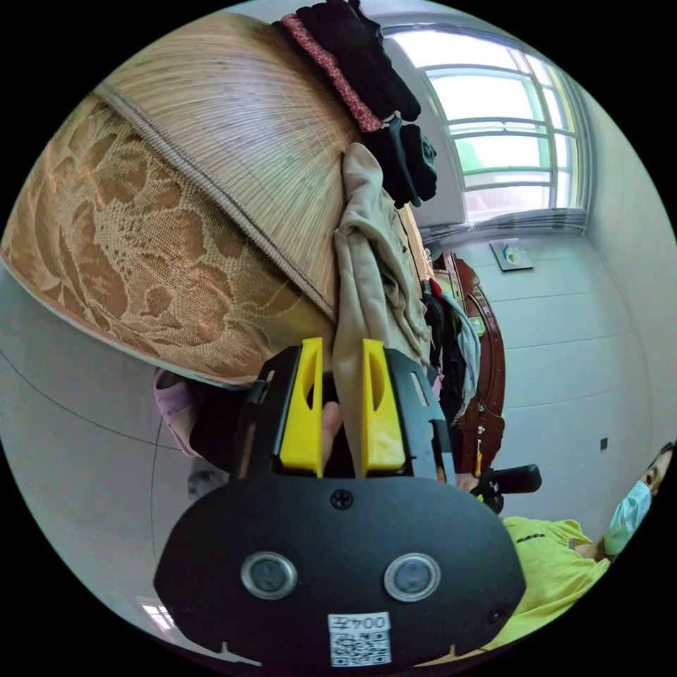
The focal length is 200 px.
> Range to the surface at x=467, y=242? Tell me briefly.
2.51 m or so.
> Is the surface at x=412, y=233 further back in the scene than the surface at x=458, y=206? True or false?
false
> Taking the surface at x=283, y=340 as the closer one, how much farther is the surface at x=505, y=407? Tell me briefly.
1.30 m, approximately.
